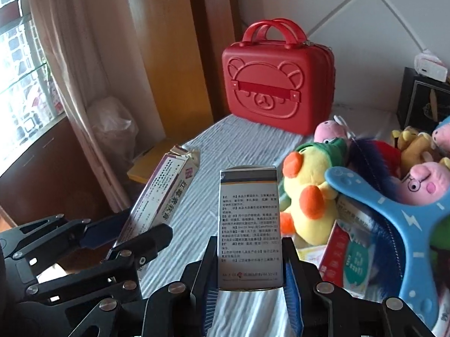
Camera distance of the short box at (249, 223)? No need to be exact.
10 cm

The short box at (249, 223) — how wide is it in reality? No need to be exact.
3 cm

